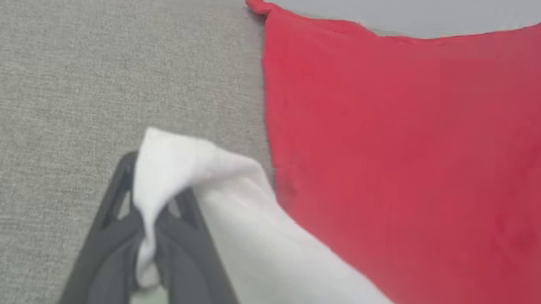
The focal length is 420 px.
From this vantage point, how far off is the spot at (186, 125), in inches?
about 8.8 in

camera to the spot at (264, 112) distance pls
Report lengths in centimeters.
about 25.9 cm

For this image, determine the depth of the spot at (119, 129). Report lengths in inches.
about 8.0 in

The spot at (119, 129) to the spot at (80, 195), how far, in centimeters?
about 4.7 cm

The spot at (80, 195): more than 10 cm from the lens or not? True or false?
true

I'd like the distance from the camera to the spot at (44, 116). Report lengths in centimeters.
about 18.9 cm

